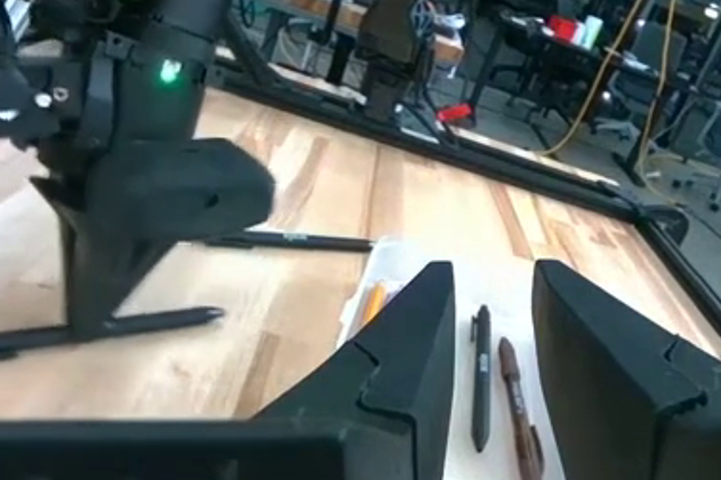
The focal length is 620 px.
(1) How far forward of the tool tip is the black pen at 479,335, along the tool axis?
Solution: around 10.9 inches
